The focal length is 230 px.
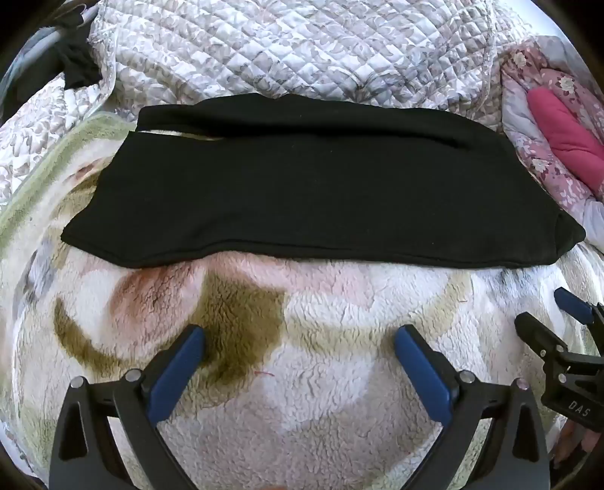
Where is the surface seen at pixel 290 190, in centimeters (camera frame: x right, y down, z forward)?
(-0.6, -4.9, 16.0)

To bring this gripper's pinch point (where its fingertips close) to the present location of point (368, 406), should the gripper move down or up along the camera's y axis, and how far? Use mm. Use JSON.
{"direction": "down", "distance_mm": 31}

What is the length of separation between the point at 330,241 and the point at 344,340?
56mm

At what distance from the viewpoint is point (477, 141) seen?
9.11 inches

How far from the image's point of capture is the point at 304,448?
7.4cm

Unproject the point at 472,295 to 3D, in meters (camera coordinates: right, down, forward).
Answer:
(0.112, 0.024, 0.117)

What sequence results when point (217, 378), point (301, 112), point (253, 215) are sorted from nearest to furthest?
point (217, 378), point (253, 215), point (301, 112)

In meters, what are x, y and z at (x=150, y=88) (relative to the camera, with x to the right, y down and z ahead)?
(-0.263, -0.303, 0.262)

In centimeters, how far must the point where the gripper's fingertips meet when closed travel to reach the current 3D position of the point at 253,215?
6.9

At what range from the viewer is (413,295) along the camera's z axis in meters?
0.118

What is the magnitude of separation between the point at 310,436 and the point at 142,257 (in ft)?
0.486

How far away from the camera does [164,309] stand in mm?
117

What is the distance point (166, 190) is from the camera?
16.4 cm

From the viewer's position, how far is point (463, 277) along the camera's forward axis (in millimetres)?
126

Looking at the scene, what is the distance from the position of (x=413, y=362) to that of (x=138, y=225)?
193mm

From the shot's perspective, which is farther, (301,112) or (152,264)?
(301,112)

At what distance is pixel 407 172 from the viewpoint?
0.180 metres

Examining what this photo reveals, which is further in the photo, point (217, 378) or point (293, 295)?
point (293, 295)

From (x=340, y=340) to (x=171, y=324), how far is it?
9.1 centimetres

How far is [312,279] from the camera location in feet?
0.402

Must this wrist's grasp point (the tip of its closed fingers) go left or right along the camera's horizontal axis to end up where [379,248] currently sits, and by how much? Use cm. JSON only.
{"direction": "right", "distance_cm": 4.7}

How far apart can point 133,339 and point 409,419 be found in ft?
0.495

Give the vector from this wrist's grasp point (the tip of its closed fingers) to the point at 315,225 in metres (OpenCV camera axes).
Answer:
(0.010, -0.055, 0.008)

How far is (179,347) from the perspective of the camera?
82 mm

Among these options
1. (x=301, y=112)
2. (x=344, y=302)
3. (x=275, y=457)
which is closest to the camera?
(x=275, y=457)

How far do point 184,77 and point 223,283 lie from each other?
381 millimetres

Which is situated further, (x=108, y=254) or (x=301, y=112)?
(x=301, y=112)
